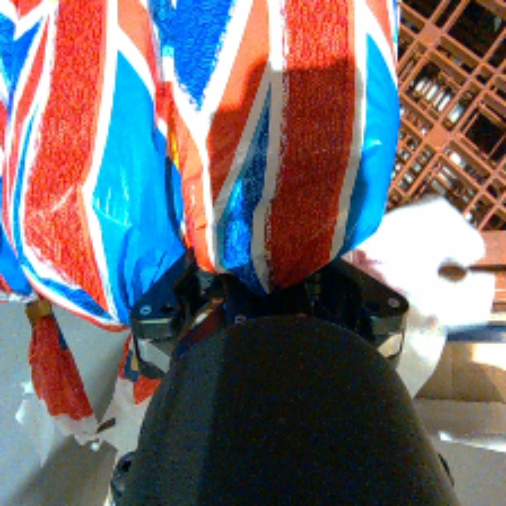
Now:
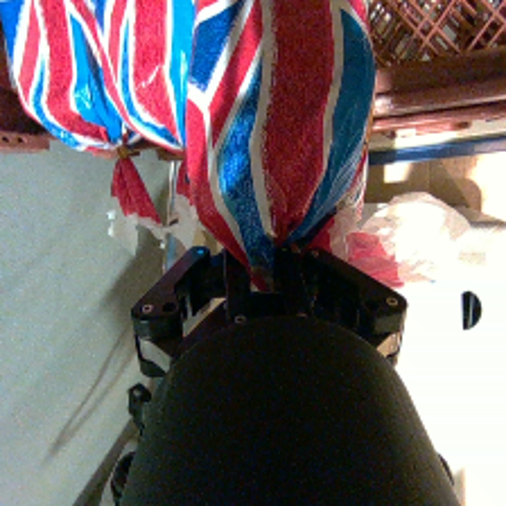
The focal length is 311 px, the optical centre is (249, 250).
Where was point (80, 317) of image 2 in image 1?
out of view
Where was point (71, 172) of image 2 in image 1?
out of view
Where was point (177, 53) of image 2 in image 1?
[112, 167]
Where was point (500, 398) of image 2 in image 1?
out of view
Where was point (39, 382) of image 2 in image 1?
out of view
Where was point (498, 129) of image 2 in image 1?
out of view
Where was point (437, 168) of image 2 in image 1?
[461, 351]
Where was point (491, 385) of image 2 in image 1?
out of view
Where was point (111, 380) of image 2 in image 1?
out of view
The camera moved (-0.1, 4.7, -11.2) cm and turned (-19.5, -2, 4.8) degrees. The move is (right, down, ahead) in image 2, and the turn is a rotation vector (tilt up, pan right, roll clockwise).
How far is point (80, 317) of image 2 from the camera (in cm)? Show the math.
In image 1: out of view, so can't triangulate
Depth: about 50.7 cm
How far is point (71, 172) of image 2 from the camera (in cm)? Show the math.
In image 1: out of view, so can't triangulate
Depth: about 43.2 cm
